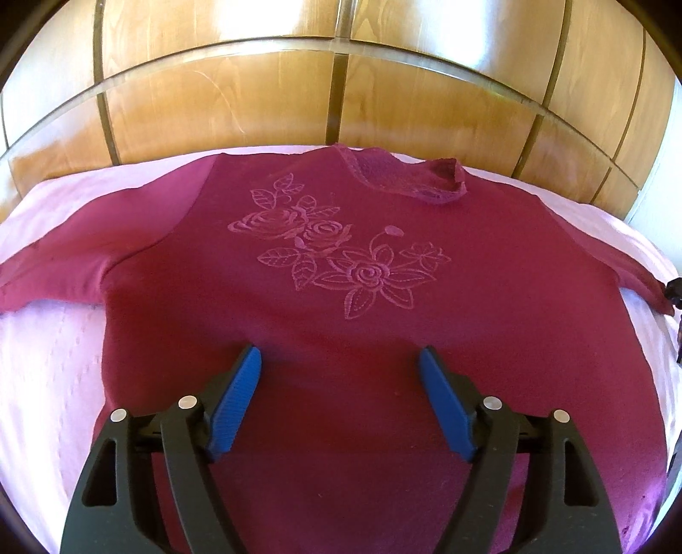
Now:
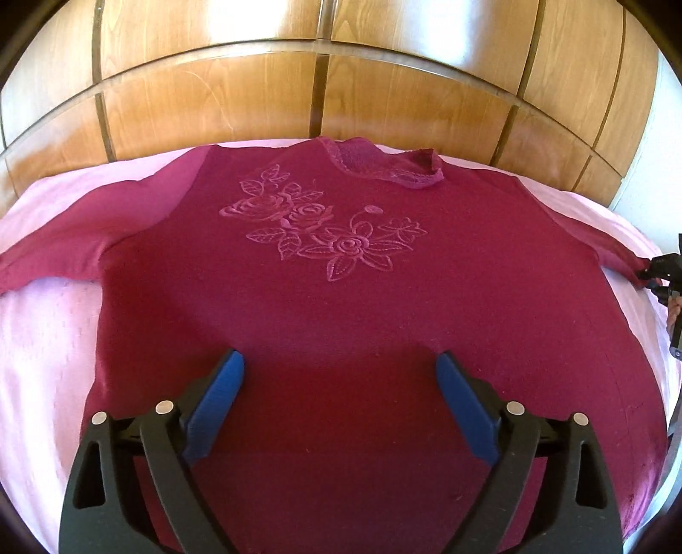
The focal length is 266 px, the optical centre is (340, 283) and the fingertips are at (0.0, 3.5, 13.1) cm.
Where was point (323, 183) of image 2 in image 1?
[341, 198]
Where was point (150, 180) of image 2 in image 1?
[154, 190]
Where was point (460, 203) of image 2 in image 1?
[483, 223]
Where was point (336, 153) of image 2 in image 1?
[354, 163]
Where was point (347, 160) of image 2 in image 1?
[366, 170]
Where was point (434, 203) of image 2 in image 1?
[457, 222]
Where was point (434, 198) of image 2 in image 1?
[457, 217]
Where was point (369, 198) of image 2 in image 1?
[390, 217]
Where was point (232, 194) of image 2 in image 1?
[243, 206]
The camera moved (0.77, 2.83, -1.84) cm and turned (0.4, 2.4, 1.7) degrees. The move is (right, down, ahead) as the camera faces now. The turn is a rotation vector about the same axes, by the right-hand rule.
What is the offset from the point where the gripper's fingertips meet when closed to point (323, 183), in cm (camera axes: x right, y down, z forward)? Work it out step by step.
Same point in image 1: (341, 198)
Lens distortion: too large to triangulate
Depth by eye ≈ 20.0 cm
Right of the camera ≈ -1.3 cm
Down from the camera ≈ -7.9 cm
Offset = (right, down, depth) - fingertips = (-1.3, -7.9, 20.0) - (0.0, 3.5, 13.1) = (-1.3, -11.4, 6.9) cm
Is that point where the fingertips would close? no
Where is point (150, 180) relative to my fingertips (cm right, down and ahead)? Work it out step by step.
Same point in image 1: (154, 190)
Lens distortion: too large to triangulate
Depth by eye ≈ 18.1 cm
Right of the camera ≈ -17.2 cm
Down from the camera ≈ -9.4 cm
Offset = (right, down, depth) - fingertips = (-17.2, -9.4, 18.1) - (0.0, 3.5, 13.1) = (-17.2, -12.9, 5.0) cm
Is that point where the fingertips would close? no
